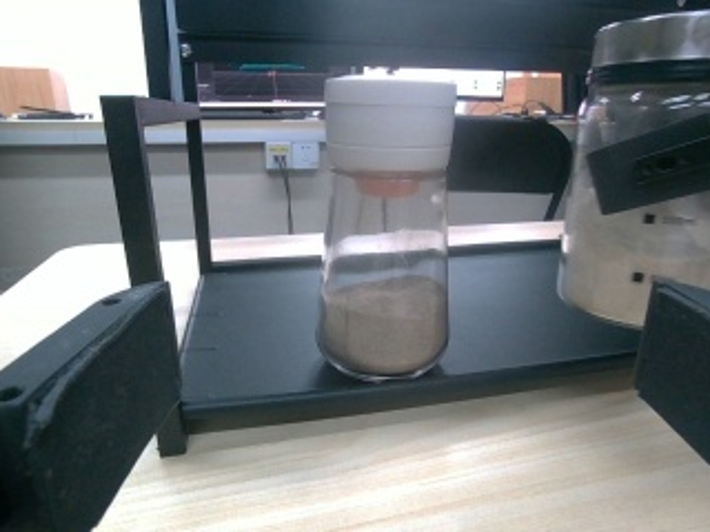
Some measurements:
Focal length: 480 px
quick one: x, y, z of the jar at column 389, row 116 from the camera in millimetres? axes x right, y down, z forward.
(13, -63, 200)
